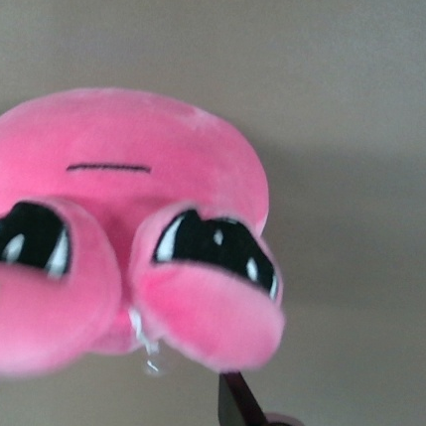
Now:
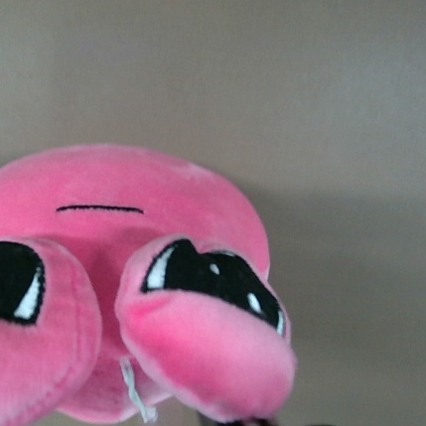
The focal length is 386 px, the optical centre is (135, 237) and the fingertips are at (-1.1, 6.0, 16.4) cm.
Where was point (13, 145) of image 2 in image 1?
[15, 85]
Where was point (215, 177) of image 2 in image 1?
[220, 124]
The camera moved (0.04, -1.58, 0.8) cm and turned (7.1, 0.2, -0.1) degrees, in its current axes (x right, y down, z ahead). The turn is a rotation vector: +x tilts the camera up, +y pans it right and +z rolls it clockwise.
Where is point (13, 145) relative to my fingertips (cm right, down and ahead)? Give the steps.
In image 1: (15, 85)
Lens distortion: small
Corrected for the turn = (15, 85) rotated by (-7.1, -0.2, 0.1) degrees = (19, 138)
Disparity in y = 138 - 145 = -7 px, too small to triangulate
Depth ≈ 27.8 cm
Right of the camera = (x - centre x) × depth / focal length = (13 - 135) × 27.8 / 386 = -8.8 cm
Down from the camera = (y - centre y) × depth / focal length = (145 - 237) × 27.8 / 386 = -6.6 cm
Offset = (right, down, depth) - fingertips = (-8.8, -6.6, 27.8) - (-1.1, 6.0, 16.4) = (-7.7, -12.6, 11.4) cm
Between the fingers? no
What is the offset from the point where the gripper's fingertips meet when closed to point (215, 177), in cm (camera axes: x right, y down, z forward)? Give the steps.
In image 1: (220, 124)
Lens distortion: small
Corrected for the turn = (220, 124) rotated by (-7.1, -0.2, 0.1) degrees = (216, 175)
Disparity in y = 175 - 177 = -2 px, too small to triangulate
Depth ≈ 22.6 cm
Right of the camera = (x - centre x) × depth / focal length = (215 - 135) × 22.6 / 386 = 4.7 cm
Down from the camera = (y - centre y) × depth / focal length = (177 - 237) × 22.6 / 386 = -3.5 cm
Offset = (right, down, depth) - fingertips = (4.7, -3.5, 22.6) - (-1.1, 6.0, 16.4) = (5.8, -9.5, 6.2) cm
Between the fingers? no
